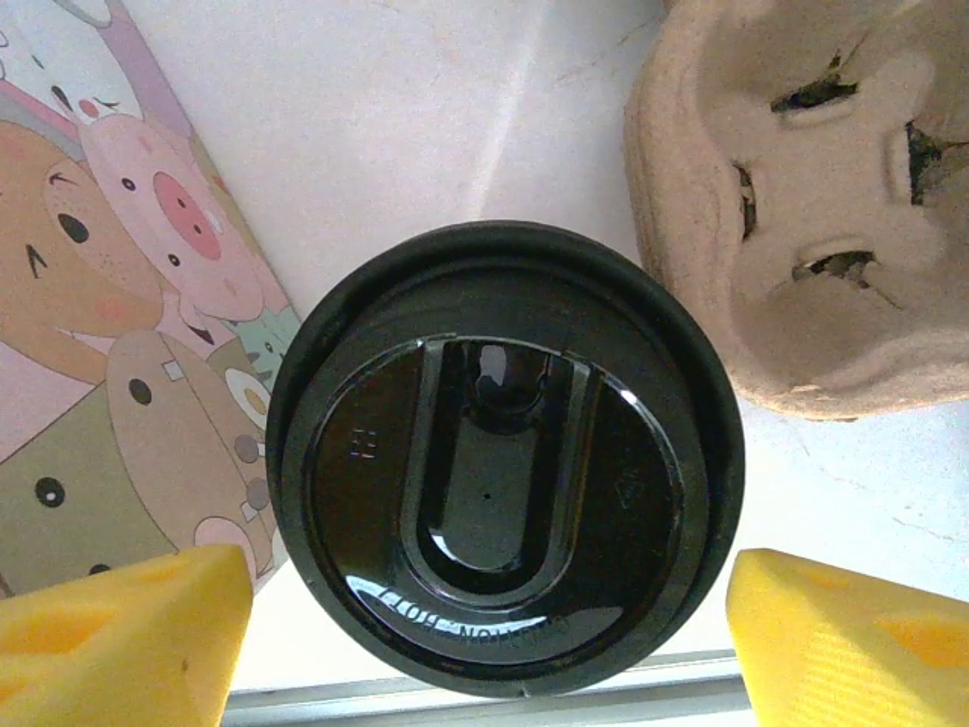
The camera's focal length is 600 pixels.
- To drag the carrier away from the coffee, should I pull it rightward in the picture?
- yes
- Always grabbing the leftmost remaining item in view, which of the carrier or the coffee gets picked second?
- the carrier
